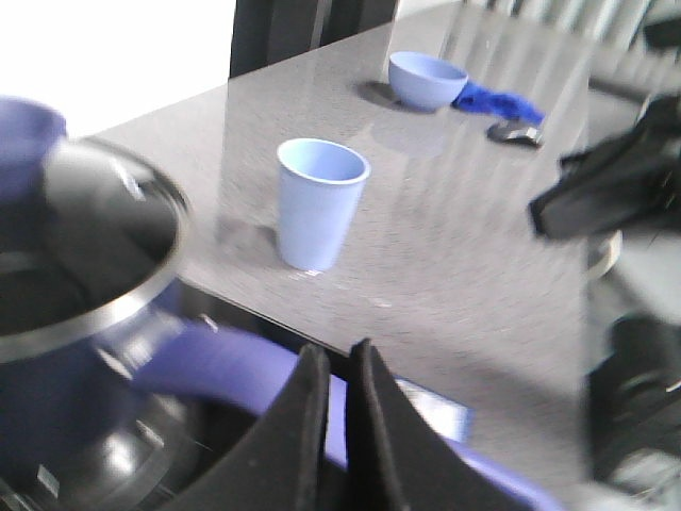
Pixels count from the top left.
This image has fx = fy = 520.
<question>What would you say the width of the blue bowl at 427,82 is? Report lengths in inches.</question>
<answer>Close to 5 inches.</answer>
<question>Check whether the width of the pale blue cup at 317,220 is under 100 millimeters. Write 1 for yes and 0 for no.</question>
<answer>1</answer>
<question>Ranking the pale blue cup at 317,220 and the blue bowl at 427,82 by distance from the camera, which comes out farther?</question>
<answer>The blue bowl is further away.</answer>
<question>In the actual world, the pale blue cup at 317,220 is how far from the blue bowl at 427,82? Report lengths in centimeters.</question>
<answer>Looks like 51 centimeters.</answer>
